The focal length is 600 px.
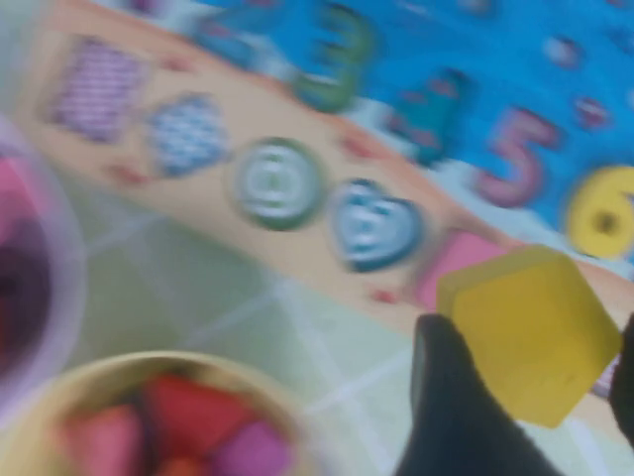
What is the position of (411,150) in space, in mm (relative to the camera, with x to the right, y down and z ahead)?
(41, -38, 241)

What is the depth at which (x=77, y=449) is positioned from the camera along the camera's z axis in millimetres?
207

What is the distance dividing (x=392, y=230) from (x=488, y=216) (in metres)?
0.040

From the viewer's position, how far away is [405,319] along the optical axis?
0.246 m

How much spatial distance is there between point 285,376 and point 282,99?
0.365 feet

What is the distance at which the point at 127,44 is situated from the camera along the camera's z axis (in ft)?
0.757

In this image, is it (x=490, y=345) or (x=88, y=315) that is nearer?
(x=490, y=345)

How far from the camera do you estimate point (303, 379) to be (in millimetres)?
245

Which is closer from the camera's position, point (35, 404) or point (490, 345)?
point (490, 345)

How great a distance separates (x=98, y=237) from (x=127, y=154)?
34 millimetres

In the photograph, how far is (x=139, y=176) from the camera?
23.3 centimetres

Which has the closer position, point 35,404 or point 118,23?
point 35,404

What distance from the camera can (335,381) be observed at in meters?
0.246

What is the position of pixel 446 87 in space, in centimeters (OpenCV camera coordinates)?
(5.5, -6.3, 24.1)

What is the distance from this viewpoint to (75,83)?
0.754 feet

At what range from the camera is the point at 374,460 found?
25.0 centimetres

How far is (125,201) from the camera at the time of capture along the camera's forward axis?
23.4 centimetres

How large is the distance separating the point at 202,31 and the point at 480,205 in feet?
0.427

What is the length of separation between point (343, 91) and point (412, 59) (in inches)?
1.20

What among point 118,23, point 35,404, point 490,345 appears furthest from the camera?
point 118,23

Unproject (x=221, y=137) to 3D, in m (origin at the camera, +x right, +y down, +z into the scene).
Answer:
(-0.034, -0.042, 0.235)

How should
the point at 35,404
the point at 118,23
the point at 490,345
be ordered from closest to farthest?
the point at 490,345, the point at 35,404, the point at 118,23

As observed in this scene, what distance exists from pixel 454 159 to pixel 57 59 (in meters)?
0.159
